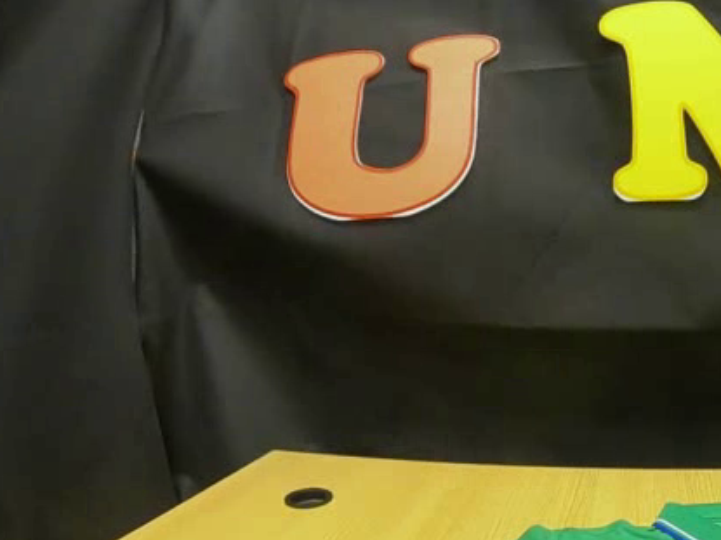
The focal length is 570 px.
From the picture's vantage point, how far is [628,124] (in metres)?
0.564

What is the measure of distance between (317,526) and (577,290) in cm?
40.1

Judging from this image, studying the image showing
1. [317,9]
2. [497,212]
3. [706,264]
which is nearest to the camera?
[706,264]

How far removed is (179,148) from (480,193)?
48.5cm

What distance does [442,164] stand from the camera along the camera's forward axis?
26.63 inches

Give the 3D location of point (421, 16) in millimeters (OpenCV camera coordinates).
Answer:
(56, -417, 721)

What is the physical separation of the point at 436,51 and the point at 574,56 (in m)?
0.184

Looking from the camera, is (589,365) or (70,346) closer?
(589,365)

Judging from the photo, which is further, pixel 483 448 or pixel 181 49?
pixel 181 49

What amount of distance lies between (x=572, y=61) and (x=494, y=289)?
1.120 ft

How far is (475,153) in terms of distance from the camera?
0.658 meters

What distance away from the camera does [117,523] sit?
0.730 meters

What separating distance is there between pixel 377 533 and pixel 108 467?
1.686 feet

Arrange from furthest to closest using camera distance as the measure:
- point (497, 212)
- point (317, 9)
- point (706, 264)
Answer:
point (317, 9)
point (497, 212)
point (706, 264)

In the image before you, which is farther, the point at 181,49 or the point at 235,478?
the point at 181,49

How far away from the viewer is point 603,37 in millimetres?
581

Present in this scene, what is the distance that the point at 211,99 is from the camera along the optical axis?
0.827 m

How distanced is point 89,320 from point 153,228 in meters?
0.185

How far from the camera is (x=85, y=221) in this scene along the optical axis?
0.786 m

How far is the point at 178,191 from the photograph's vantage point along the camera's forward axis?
82.7cm

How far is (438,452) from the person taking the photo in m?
0.683

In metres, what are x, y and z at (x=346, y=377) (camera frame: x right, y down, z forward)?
(-0.022, 0.165, 0.744)

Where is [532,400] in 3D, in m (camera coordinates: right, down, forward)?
(0.204, 0.177, 0.619)
